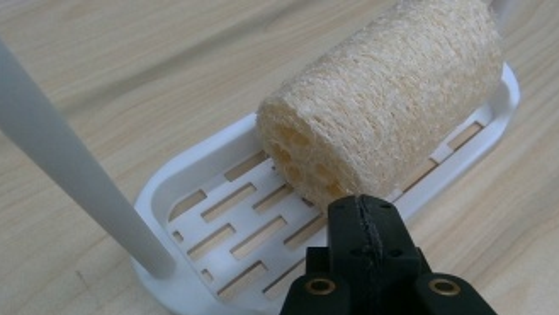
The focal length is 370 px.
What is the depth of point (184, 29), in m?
0.180
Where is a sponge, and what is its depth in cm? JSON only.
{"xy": [383, 103], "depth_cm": 11.1}
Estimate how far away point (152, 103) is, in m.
0.157
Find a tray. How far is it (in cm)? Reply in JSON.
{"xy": [220, 307], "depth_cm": 10.3}
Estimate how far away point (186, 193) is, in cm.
13.3
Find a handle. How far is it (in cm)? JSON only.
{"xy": [60, 160], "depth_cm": 5.8}
